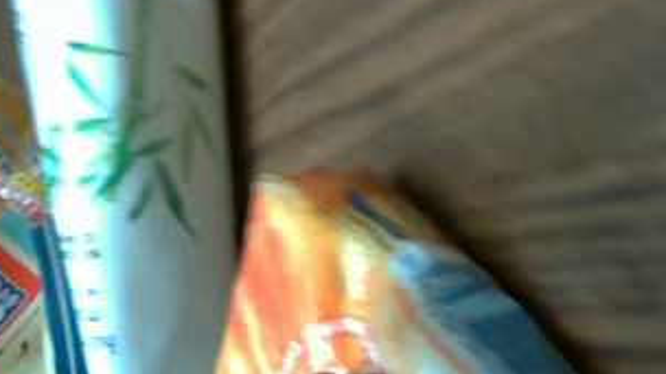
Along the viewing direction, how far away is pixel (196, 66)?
173 millimetres

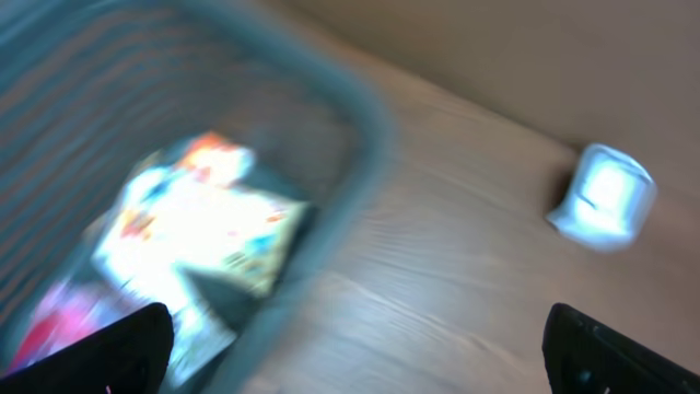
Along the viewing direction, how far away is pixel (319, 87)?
603 millimetres

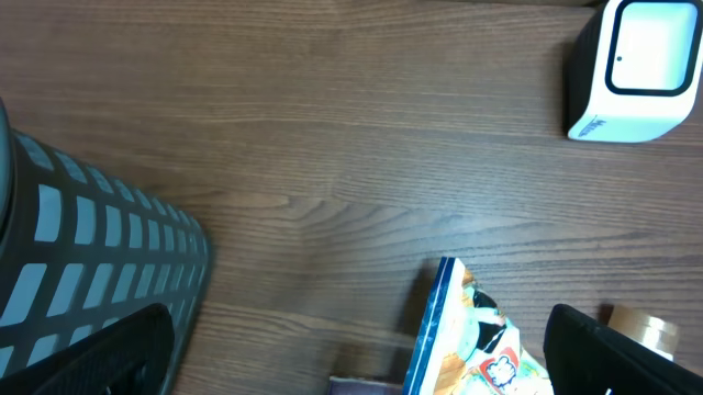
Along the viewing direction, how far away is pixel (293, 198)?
398 millimetres

